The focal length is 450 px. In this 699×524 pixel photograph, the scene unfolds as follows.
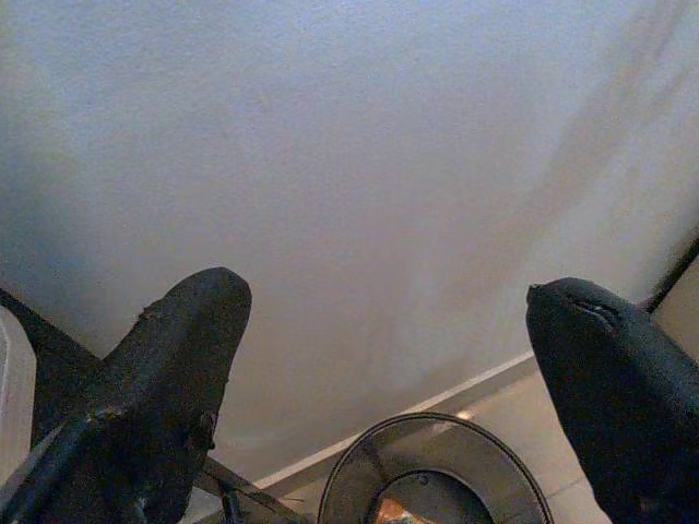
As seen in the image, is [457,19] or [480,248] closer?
[457,19]

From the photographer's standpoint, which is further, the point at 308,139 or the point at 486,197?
the point at 486,197

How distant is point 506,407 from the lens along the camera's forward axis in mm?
856

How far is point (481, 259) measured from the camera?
0.493 m

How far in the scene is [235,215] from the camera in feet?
0.995

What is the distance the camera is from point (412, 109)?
12.29 inches

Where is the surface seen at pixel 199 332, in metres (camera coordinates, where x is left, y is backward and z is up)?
(0.026, -0.075, -0.012)

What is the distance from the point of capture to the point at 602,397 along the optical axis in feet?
0.244

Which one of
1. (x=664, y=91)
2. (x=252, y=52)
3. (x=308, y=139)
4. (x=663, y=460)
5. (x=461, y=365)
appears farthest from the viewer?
(x=461, y=365)

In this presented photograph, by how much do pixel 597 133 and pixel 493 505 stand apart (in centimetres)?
54.0

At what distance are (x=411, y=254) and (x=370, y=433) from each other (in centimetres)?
28.1

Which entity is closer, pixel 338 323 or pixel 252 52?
pixel 252 52

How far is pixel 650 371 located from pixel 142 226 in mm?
277

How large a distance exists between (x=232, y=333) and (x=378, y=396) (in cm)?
58.4

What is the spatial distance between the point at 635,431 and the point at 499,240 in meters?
0.434

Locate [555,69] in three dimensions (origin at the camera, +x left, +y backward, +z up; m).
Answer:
(-0.158, -0.347, 0.150)

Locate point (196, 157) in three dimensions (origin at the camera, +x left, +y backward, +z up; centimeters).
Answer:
(9.2, -26.0, 6.1)

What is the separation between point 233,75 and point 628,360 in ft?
0.758

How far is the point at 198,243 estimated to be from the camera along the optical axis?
1.002 feet

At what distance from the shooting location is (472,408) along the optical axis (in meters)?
0.840

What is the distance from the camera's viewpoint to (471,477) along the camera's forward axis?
2.283ft

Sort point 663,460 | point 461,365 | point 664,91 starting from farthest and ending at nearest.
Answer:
point 461,365
point 664,91
point 663,460

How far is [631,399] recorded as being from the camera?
0.219 ft
